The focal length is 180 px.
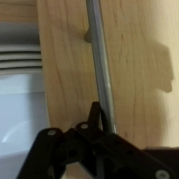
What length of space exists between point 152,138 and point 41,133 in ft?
0.386

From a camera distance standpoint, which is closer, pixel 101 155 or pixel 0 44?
pixel 101 155

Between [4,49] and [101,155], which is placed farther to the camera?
[4,49]

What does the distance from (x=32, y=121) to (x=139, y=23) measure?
1.062 feet

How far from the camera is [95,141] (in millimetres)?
95

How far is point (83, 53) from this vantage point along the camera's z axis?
170 mm

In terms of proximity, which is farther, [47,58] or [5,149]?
[5,149]

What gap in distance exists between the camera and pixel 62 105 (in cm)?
16.2

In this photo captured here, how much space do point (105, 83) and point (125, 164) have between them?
75 millimetres

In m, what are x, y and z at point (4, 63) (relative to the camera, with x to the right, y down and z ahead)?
(-0.082, -0.026, 0.197)

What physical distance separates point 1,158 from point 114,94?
33.6 centimetres

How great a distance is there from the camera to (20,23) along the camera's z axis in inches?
7.00

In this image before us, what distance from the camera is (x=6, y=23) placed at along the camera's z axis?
0.177m

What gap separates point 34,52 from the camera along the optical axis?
203 mm

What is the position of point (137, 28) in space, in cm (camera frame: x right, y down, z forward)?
(5.1, -6.5, 18.7)

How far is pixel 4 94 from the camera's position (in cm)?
40.8

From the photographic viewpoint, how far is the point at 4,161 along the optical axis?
16.01 inches
